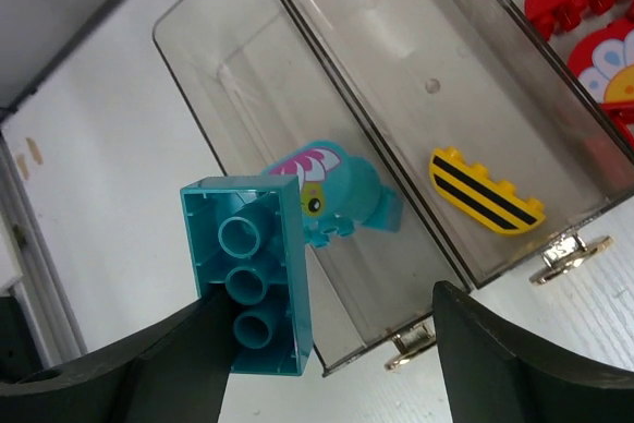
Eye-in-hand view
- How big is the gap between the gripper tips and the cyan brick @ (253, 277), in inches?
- 1.1 inches.
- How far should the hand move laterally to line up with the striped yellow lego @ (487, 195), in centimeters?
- Right: 7.2 centimeters.
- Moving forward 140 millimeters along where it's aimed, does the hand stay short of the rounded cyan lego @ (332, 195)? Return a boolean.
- False
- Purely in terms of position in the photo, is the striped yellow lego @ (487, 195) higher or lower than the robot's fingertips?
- Higher.
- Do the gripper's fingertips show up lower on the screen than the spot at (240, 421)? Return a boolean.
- False.
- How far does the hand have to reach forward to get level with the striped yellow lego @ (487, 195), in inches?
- 2.6 inches.
